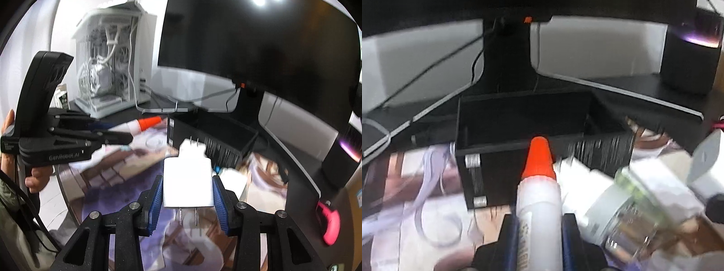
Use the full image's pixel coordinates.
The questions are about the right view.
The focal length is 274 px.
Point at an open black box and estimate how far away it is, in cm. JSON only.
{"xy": [533, 127], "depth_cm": 36.4}
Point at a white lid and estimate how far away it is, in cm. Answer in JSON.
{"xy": [600, 209], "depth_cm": 20.5}
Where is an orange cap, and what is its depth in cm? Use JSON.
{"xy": [538, 160], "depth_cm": 14.0}
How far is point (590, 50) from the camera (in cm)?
72.0
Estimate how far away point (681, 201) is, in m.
0.222
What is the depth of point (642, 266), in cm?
21.5
